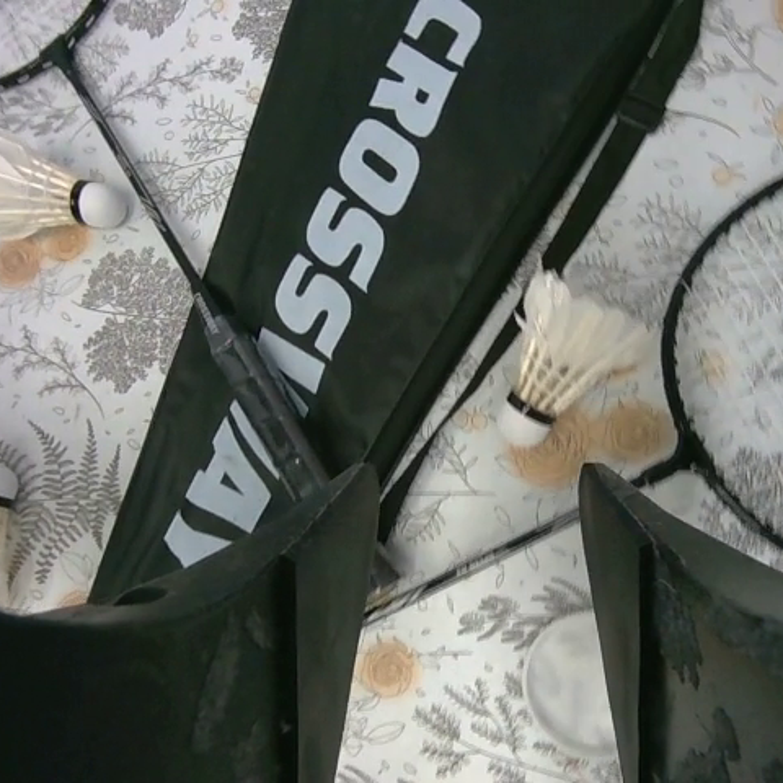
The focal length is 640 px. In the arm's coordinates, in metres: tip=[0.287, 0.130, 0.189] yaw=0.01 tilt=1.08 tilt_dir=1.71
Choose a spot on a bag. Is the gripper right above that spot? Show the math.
Bag: at (393, 196)
Where the gripper would land: (562, 505)
Offset right in the picture ≈ -0.085 m
Offset up in the picture ≈ 0.169 m
Picture right, in the arm's axes = (cos(yaw), sin(yaw)) = (cos(0.01), sin(0.01)) = (1.000, 0.010)
Picture up, in the arm's axes = (-sin(yaw), cos(yaw)) = (-0.010, 1.000)
Move = offset right × picture right + offset up × picture up = -0.085 × (1.000, 0.010) + 0.169 × (-0.010, 1.000) = (-0.087, 0.168) m
Target = tip + move = (0.287, 0.130) + (-0.087, 0.168) = (0.200, 0.298) m
Length of the move = √((-0.087)² + 0.168²) = 0.189 m
Lined up (within 0.02 m)? 0.189 ≥ 0.02, so no
